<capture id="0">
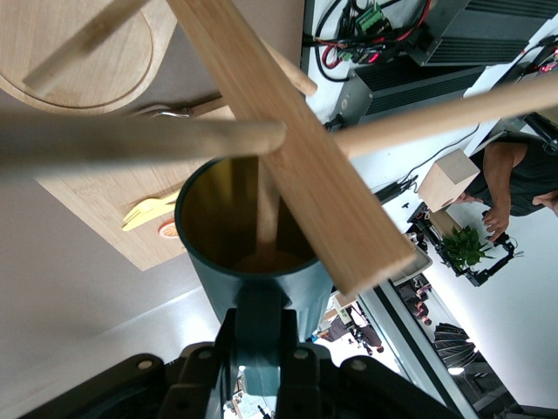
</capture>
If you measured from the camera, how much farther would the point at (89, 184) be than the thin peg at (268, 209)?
0.261 m
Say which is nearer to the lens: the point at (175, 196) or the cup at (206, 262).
the cup at (206, 262)
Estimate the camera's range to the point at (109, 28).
0.159 m
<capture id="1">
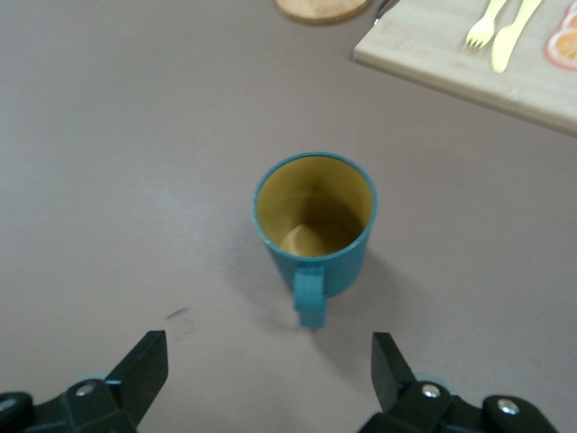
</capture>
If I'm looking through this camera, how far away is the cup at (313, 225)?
0.327 m
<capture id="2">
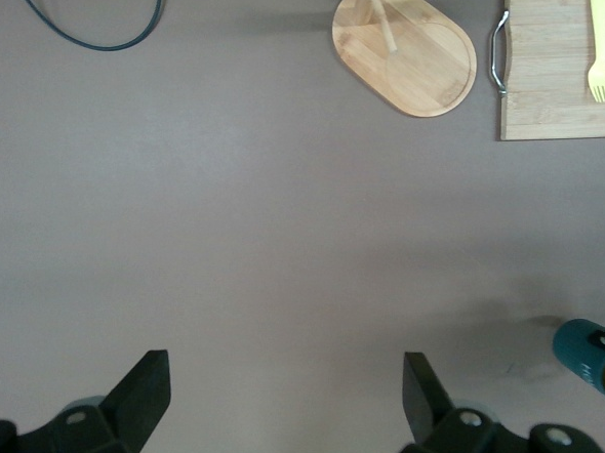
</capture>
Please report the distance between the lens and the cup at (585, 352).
0.525 m
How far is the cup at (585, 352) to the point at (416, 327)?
0.226 m
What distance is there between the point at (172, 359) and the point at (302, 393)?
0.216 m
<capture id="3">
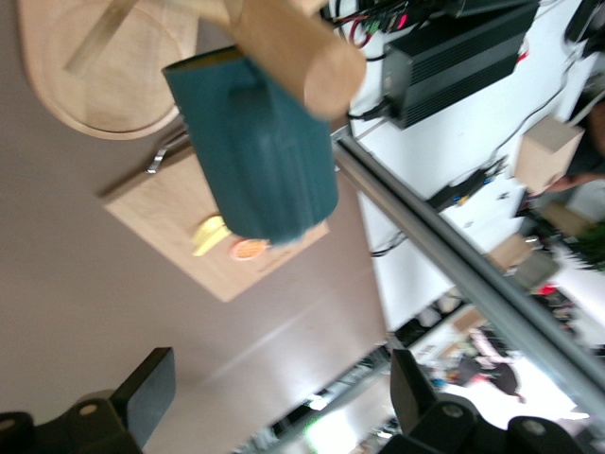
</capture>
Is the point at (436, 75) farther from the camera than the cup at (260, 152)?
yes
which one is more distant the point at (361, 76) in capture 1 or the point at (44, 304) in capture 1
the point at (361, 76) in capture 1
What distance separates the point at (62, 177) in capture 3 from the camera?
0.382 m
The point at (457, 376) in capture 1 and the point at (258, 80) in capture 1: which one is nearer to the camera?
the point at (457, 376) in capture 1
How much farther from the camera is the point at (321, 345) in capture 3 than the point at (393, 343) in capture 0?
0.799 m
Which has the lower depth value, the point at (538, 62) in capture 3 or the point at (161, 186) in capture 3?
the point at (161, 186) in capture 3
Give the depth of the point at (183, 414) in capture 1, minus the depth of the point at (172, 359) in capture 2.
-0.380 m
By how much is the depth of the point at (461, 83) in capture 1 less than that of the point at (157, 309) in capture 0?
0.511 m
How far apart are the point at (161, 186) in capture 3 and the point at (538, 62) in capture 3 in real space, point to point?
0.783 m
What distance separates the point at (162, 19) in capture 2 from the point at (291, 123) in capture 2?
0.234 m
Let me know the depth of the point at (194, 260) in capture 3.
0.559 m
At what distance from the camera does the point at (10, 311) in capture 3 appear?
0.457 m
